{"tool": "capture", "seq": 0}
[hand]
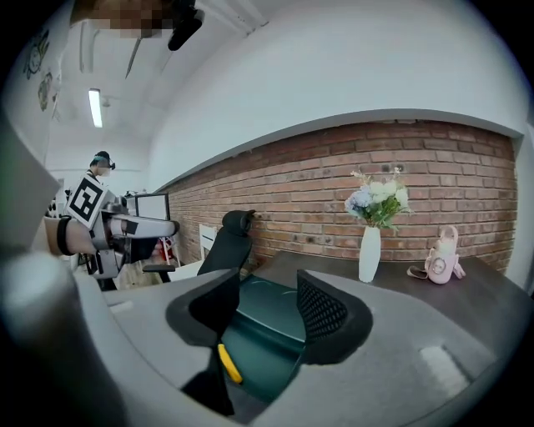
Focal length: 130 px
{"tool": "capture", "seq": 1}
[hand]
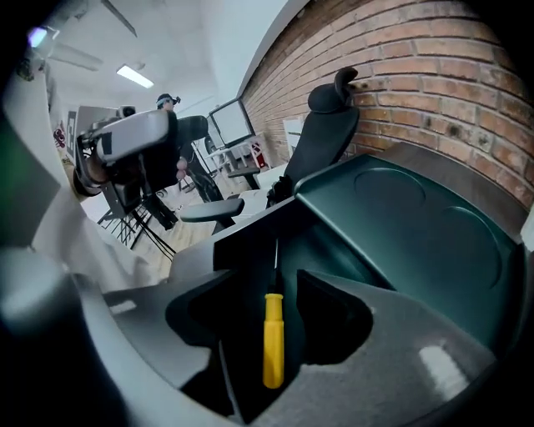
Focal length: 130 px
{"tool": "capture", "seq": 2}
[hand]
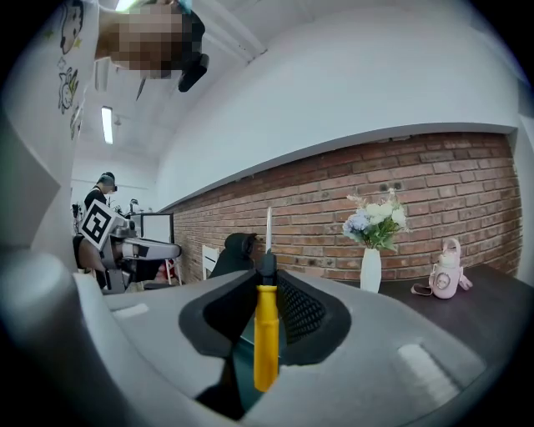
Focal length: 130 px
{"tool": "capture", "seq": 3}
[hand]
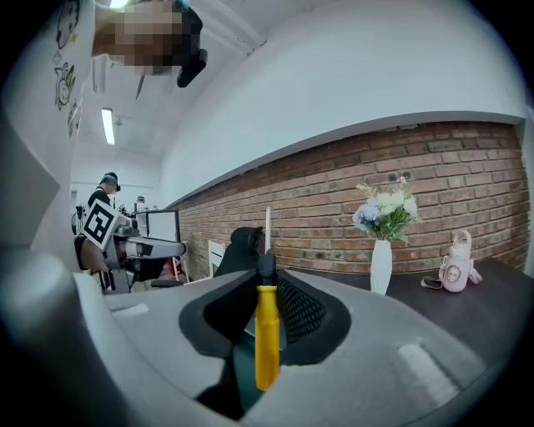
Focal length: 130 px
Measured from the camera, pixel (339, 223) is 56.4 centimeters away.
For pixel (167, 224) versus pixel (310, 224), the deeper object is pixel (167, 224).
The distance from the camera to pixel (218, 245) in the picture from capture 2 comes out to 112.8 centimeters.
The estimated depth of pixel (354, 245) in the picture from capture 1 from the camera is 8.0 centimeters.
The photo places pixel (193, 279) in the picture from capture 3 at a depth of 173.5 centimeters.
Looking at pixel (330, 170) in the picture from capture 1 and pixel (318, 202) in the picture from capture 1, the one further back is pixel (330, 170) in the picture from capture 1.
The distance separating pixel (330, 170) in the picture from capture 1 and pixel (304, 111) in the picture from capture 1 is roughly 84.5 centimeters.
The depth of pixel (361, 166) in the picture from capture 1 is 14.4 centimeters.
